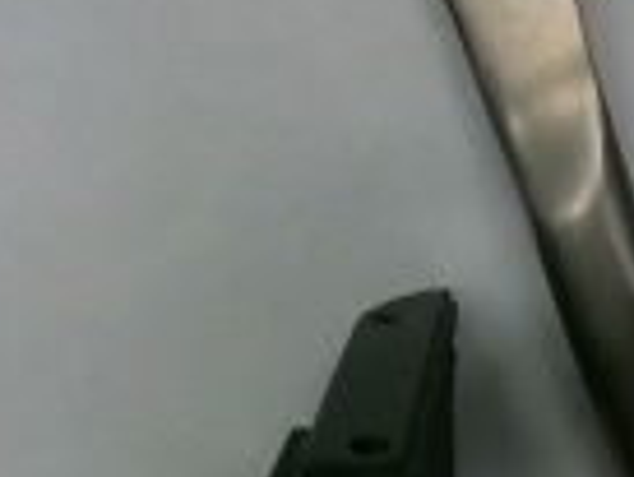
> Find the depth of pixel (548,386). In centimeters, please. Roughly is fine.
It's about 11 centimeters away.
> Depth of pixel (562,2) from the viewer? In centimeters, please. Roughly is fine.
The depth is 10 centimeters.
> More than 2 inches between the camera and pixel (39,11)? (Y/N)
Y
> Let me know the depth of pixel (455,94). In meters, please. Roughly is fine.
Somewhere near 0.10 meters.
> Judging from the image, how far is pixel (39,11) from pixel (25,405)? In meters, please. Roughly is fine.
Around 0.04 meters, point to point.
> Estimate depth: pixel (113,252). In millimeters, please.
Its depth is about 111 millimeters.
